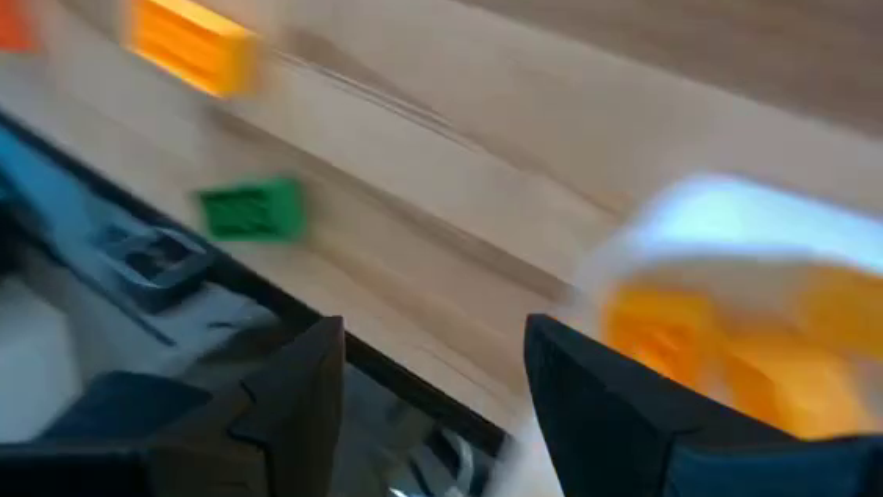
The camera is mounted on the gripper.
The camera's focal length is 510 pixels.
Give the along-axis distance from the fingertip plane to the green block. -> The green block is 0.167m ahead.
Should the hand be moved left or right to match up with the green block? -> Pretty sure it's left.
